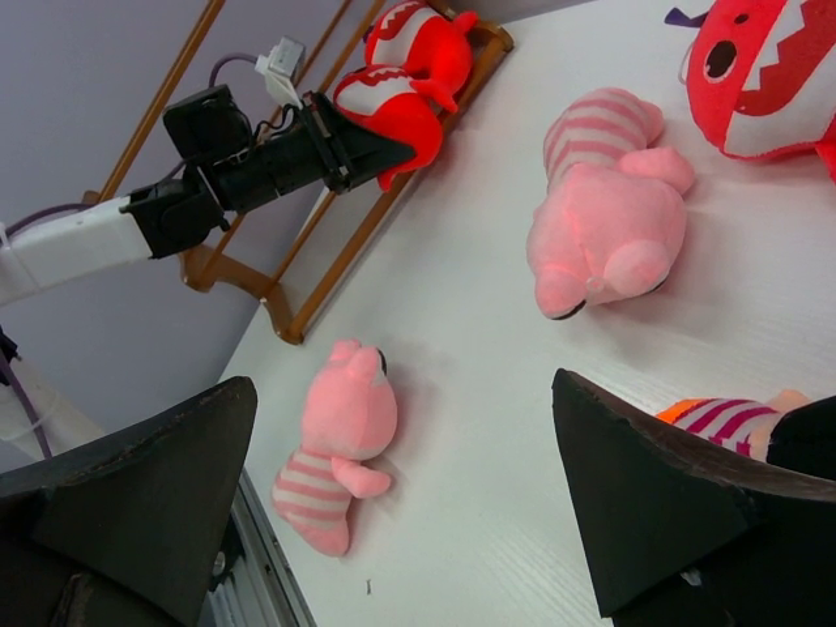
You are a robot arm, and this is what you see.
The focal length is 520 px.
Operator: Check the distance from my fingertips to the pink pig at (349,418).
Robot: 326 millimetres
